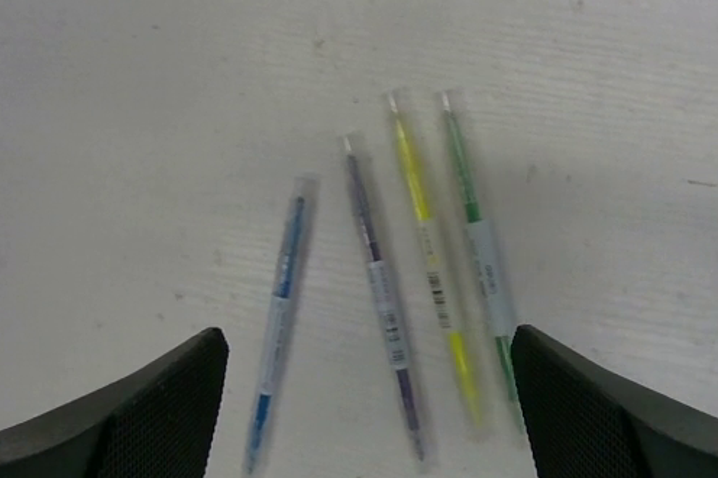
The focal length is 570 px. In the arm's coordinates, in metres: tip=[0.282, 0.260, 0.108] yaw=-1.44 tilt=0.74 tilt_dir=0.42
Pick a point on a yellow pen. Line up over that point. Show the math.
Yellow pen: pixel (407, 148)
Where the gripper would land: (427, 264)
Gap right in the picture ~ -0.010 m
Gap up in the picture ~ 0.048 m
Picture right, in the arm's axes = (cos(yaw), sin(yaw)) = (cos(-1.44), sin(-1.44)) = (0.130, -0.991)
Picture up, in the arm's axes = (-sin(yaw), cos(yaw)) = (0.991, 0.130)
Move = gap right * picture right + gap up * picture up = -0.010 * (0.130, -0.991) + 0.048 * (0.991, 0.130) = (0.046, 0.016) m
New position = tip + move = (0.282, 0.260) + (0.046, 0.016) = (0.328, 0.276) m
Length of the move = sqrt(0.046**2 + 0.016**2) = 0.049 m
Lined up before moving (within 0.02 m)? 0.049 >= 0.02, so no
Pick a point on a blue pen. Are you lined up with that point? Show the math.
Blue pen: pixel (294, 245)
Where the gripper would land: (427, 264)
Gap right in the picture ~ -0.060 m
Gap up in the picture ~ 0.006 m
Picture right, in the arm's axes = (cos(yaw), sin(yaw)) = (cos(-1.44), sin(-1.44)) = (0.130, -0.991)
Picture up, in the arm's axes = (-sin(yaw), cos(yaw)) = (0.991, 0.130)
Move = gap right * picture right + gap up * picture up = -0.060 * (0.130, -0.991) + 0.006 * (0.991, 0.130) = (-0.002, 0.060) m
New position = tip + move = (0.282, 0.260) + (-0.002, 0.060) = (0.280, 0.320) m
Length of the move = sqrt((-0.002)**2 + 0.060**2) = 0.060 m
Lined up (within 0.02 m)? 0.060 >= 0.02, so no
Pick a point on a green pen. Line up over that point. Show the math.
Green pen: pixel (490, 277)
Where the gripper would land: (427, 264)
Gap right in the picture ~ 0.026 m
Gap up in the picture ~ -0.004 m
Picture right, in the arm's axes = (cos(yaw), sin(yaw)) = (cos(-1.44), sin(-1.44)) = (0.130, -0.991)
Picture up, in the arm's axes = (-sin(yaw), cos(yaw)) = (0.991, 0.130)
Move = gap right * picture right + gap up * picture up = 0.026 * (0.130, -0.991) + (-0.004) * (0.991, 0.130) = (-0.001, -0.026) m
New position = tip + move = (0.282, 0.260) + (-0.001, -0.026) = (0.281, 0.234) m
Length of the move = sqrt((-0.001)**2 + (-0.026)**2) = 0.026 m
Lined up before moving (within 0.02 m)? 0.026 >= 0.02, so no
